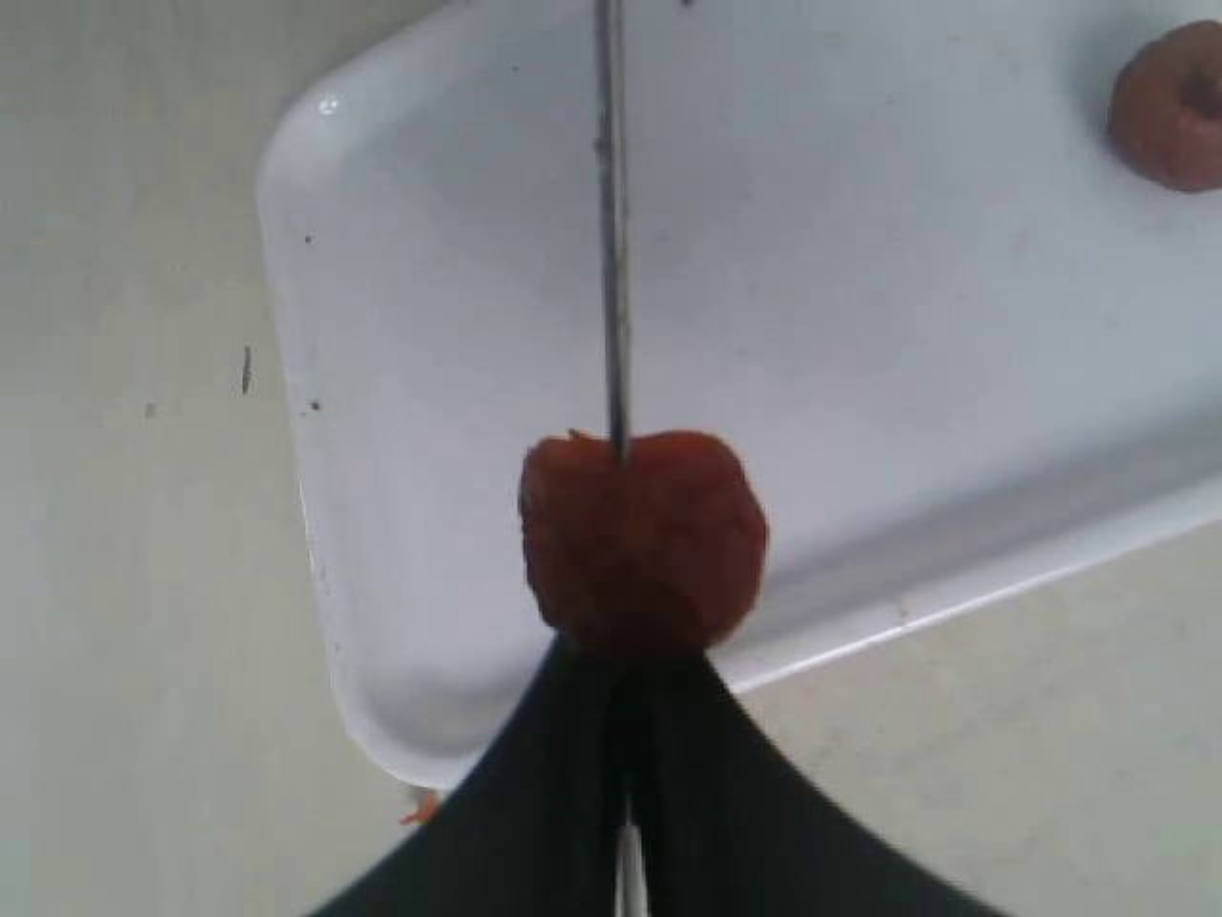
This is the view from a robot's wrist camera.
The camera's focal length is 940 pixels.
is the skewered date thinner than 6 cm across
Return a boolean.
Answer:
true
I want to know how far the metal skewer is from the camera.
Answer:
22.3 cm
In this picture, how far from the camera is the skewered date?
Answer:
9.8 cm
